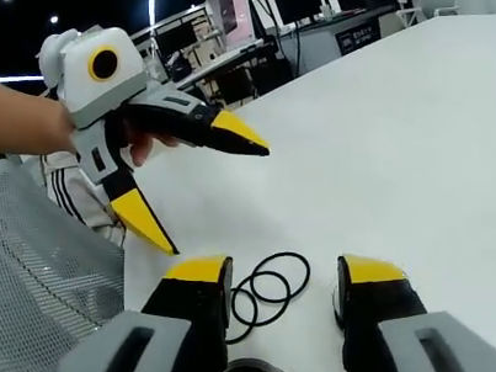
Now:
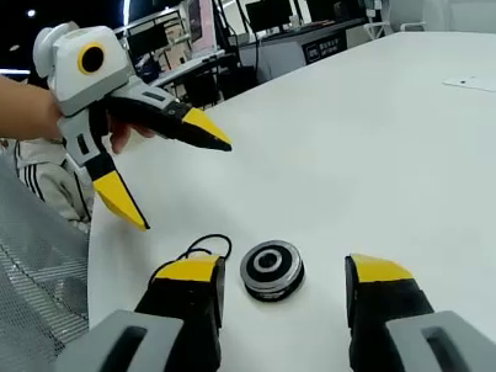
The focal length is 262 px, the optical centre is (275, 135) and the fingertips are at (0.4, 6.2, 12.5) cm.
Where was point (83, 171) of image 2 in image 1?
[99, 190]
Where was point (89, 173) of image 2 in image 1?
[106, 191]
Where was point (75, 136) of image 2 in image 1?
[90, 150]
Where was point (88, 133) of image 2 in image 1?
[103, 146]
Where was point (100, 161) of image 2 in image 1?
[118, 179]
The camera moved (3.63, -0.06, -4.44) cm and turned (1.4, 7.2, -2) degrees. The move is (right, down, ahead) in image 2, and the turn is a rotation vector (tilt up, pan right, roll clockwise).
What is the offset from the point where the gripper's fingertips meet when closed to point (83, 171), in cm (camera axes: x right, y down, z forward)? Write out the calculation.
In image 1: (99, 190)
Lens distortion: too large to triangulate
Depth ~ 15.4 cm
Right of the camera ~ -14.2 cm
Down from the camera ~ 2.7 cm
From the fingertips = (right, down, depth) - fingertips = (-14.2, 2.7, 15.4) - (0.4, 6.2, 12.5) = (-14.6, -3.5, 2.9) cm
Between the fingers? no
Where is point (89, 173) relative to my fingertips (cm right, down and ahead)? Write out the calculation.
In image 1: (106, 191)
Lens distortion: too large to triangulate
Depth ~ 15.2 cm
Right of the camera ~ -13.4 cm
Down from the camera ~ 2.7 cm
From the fingertips = (right, down, depth) - fingertips = (-13.4, 2.7, 15.2) - (0.4, 6.2, 12.5) = (-13.8, -3.5, 2.7) cm
Between the fingers? no
